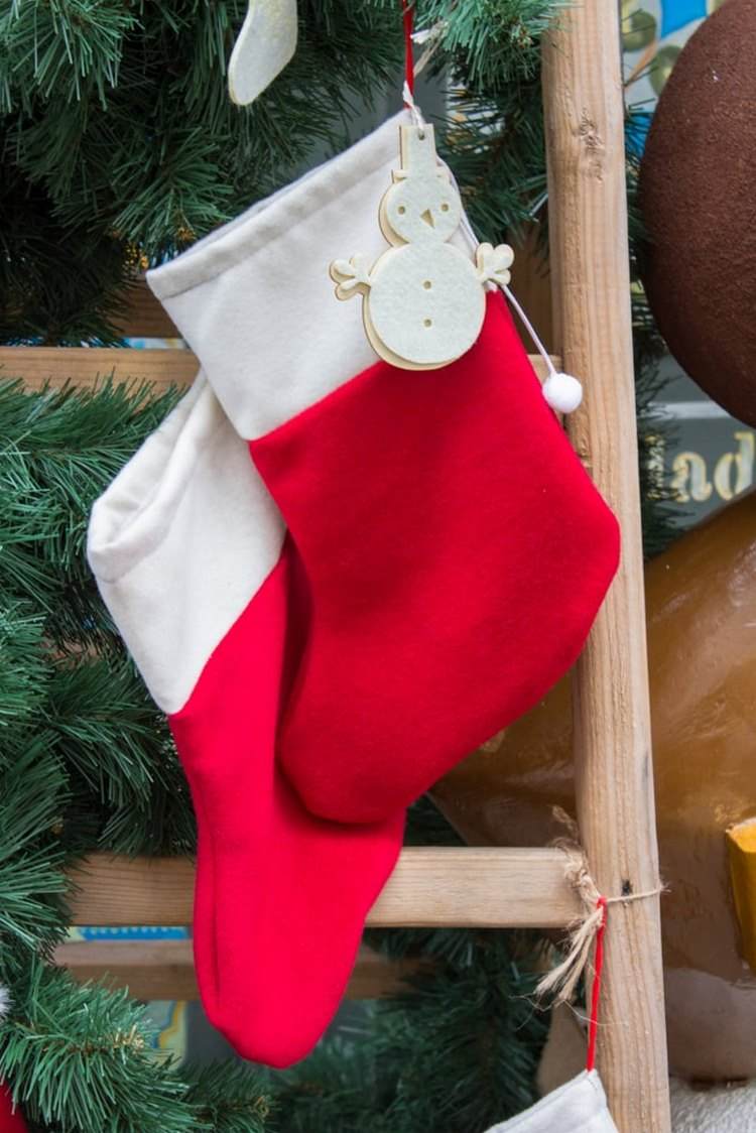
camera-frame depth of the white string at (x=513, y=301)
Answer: Somewhere near 104.2 centimetres.
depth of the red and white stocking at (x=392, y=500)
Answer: Somewhere near 101.5 centimetres.
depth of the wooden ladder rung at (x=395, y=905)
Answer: Somewhere near 107.5 centimetres.
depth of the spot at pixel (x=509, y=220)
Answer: Somewhere near 121.8 centimetres.
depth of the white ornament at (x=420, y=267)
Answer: Somewhere near 97.9 centimetres.
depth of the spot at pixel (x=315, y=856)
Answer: Somewhere near 106.1 centimetres.
